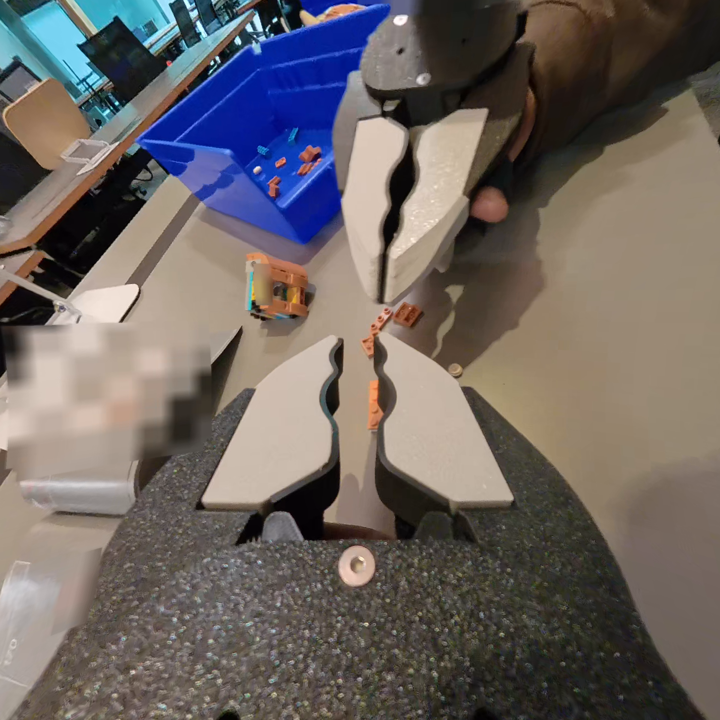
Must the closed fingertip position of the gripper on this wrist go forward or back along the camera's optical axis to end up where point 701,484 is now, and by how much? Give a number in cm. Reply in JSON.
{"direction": "back", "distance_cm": 2.0}

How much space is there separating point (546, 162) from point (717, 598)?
11.17 inches

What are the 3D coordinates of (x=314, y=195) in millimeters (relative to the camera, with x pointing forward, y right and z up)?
(280, -43, 152)

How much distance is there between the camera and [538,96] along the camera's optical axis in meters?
0.182

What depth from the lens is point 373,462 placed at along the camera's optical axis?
0.178 meters

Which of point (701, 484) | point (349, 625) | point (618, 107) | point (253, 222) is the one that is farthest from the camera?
point (253, 222)

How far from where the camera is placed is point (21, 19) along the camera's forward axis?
160.09 inches

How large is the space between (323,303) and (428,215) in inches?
5.71

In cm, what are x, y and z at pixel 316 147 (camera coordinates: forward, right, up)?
(39.8, -5.7, 28.0)

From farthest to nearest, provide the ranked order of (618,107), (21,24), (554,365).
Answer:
(21,24) → (618,107) → (554,365)

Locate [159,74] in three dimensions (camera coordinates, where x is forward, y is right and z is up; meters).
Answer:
(2.288, -1.518, 2.160)

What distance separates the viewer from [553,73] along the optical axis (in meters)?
0.178

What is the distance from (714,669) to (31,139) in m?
2.235

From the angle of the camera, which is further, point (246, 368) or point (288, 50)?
point (288, 50)

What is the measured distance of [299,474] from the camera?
69 millimetres

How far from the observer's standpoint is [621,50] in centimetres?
18.9

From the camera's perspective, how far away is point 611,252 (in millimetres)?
189

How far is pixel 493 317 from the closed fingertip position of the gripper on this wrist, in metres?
0.103

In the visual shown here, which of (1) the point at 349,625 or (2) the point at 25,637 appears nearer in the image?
(1) the point at 349,625

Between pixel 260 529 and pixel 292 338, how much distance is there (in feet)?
0.662

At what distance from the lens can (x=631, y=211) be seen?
0.648 ft

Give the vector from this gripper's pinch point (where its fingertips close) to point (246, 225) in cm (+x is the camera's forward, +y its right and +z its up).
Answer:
(24.2, -14.4, 16.2)

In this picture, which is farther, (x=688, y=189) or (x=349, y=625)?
(x=688, y=189)

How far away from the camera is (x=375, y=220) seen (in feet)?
0.462

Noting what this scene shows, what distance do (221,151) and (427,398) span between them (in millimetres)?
260

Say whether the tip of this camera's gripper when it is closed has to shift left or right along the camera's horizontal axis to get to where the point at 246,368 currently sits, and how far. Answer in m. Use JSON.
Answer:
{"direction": "left", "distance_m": 0.095}

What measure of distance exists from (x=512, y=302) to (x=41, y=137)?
213.3 cm
